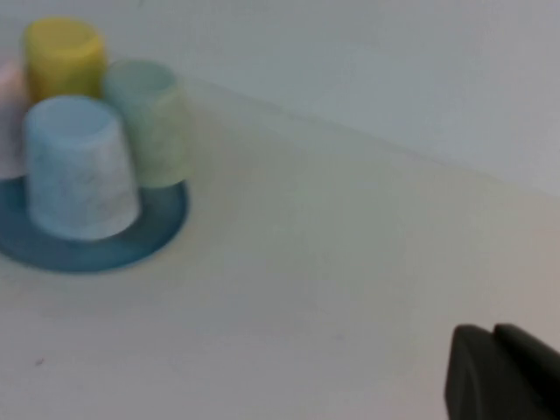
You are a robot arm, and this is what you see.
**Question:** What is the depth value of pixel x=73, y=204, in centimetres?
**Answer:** about 38.2 cm

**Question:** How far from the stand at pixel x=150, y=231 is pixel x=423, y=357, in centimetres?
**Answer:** about 25.7 cm

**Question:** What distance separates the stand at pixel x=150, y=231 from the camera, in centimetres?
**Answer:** about 46.8 cm

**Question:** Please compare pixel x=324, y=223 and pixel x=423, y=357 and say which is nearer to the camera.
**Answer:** pixel x=423, y=357

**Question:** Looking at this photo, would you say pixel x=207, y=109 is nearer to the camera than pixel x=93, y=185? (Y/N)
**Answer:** N

